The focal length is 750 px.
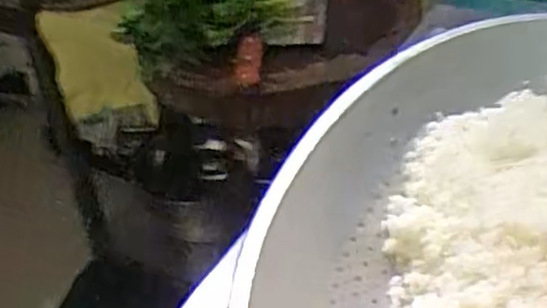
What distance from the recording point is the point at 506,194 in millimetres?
544

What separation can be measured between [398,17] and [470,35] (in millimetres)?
413

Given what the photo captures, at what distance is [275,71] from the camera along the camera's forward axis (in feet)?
2.849

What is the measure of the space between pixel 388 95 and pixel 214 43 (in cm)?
35.2

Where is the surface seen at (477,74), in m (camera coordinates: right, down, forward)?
(0.183, -0.072, 0.666)

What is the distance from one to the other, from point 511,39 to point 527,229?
0.234 metres

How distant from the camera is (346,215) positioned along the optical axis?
0.562 meters

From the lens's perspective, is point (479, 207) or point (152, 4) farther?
point (152, 4)

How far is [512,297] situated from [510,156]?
0.127m

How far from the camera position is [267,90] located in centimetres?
87.5

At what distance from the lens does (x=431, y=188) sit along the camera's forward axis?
58.8cm

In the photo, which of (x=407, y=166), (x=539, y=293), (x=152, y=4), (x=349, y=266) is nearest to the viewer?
(x=539, y=293)

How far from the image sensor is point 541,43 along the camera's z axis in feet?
2.219

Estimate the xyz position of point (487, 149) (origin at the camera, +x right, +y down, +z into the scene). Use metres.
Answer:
(0.169, -0.003, 0.588)

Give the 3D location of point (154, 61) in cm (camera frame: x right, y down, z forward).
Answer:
(-14.8, -11.5, 93.4)

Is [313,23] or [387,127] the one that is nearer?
[387,127]

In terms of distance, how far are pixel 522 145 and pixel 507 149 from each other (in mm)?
13

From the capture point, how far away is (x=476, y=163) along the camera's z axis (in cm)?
58.1

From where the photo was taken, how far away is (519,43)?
0.678 meters

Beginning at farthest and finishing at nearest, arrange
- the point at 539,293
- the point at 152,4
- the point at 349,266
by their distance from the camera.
the point at 152,4 > the point at 349,266 > the point at 539,293

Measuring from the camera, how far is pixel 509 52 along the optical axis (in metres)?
0.678

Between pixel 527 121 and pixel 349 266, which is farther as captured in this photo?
pixel 527 121

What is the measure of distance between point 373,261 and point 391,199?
0.058 metres
